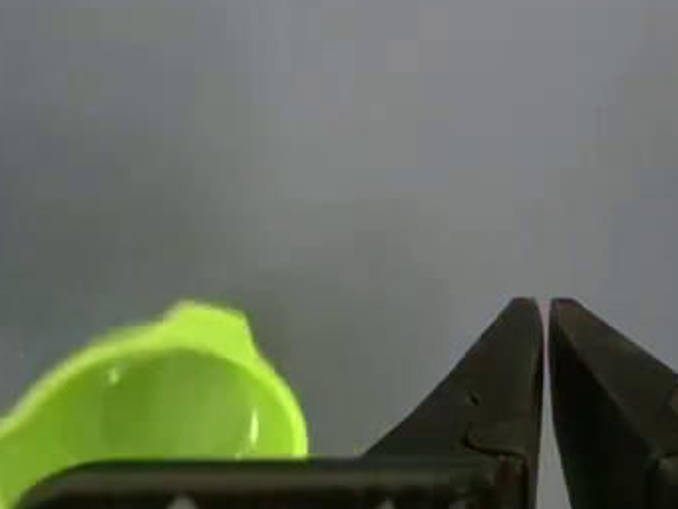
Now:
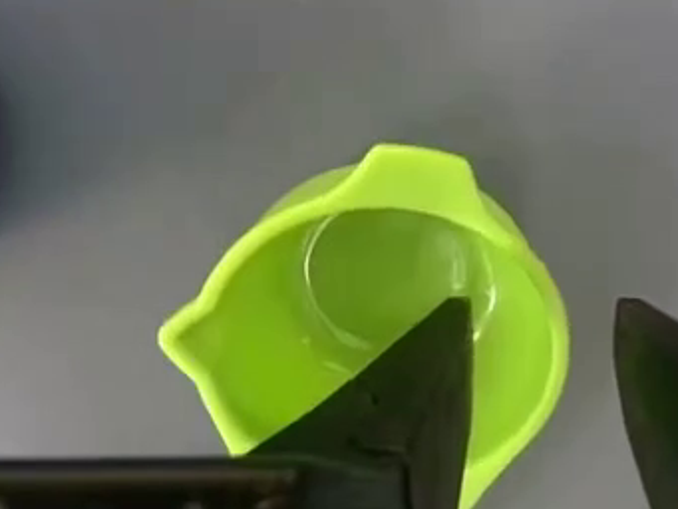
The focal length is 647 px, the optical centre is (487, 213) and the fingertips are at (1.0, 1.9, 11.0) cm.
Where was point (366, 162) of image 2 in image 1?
[171, 315]
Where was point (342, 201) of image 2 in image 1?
[158, 340]
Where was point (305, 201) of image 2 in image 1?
[126, 339]
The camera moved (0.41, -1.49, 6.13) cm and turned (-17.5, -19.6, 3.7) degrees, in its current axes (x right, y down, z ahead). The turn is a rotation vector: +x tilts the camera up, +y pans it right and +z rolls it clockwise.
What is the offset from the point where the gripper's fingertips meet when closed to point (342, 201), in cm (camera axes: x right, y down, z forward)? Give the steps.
Same point in image 1: (158, 340)
Lens distortion: small
With the camera's turn undone = (158, 340) rotated by (17.5, 19.6, -3.7) degrees = (409, 148)
Disparity in x = 409 − 342 = 67 px
Pixels from centre = 409 − 487 = -78 px
Depth = (focal length × move right − pixels from centre × move ahead) / disparity = (647 × 0.41 − (-78) × 6.13) / 67 = (265.27 − (-478.14)) / 67 = 743.41 / 67 = 11.1 cm
Right of the camera = (x − centre x) × depth / focal length = (342 − 487) × 11.1 / 647 = -2.5 cm
Down from the camera = (y − centre y) × depth / focal length = (201 − 213) × 11.1 / 647 = -0.2 cm
From the fingertips = (right, down, depth) − fingertips = (-2.5, -0.2, 11.1) − (1.0, 1.9, 11.0) = (-3.5, -2.1, 0.1) cm
If I closed now, would that point be between the fingertips? no
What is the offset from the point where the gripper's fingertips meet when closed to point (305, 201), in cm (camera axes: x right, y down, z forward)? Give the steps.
Same point in image 1: (126, 339)
Lens distortion: small
With the camera's turn undone = (126, 339) rotated by (17.5, 19.6, -3.7) degrees = (384, 148)
Disparity in x = 384 − 305 = 79 px
Pixels from centre = 384 − 487 = -103 px
Depth = (focal length × move right − pixels from centre × move ahead) / disparity = (647 × 0.41 − (-103) × 6.13) / 79 = (265.27 − (-631.39)) / 79 = 896.66 / 79 = 11.4 cm
Right of the camera = (x − centre x) × depth / focal length = (305 − 487) × 11.4 / 647 = -3.2 cm
Down from the camera = (y − centre y) × depth / focal length = (201 − 213) × 11.4 / 647 = -0.2 cm
From the fingertips = (right, down, depth) − fingertips = (-3.2, -0.2, 11.4) − (1.0, 1.9, 11.0) = (-4.2, -2.1, 0.4) cm
If I closed now, would that point be between the fingertips? no
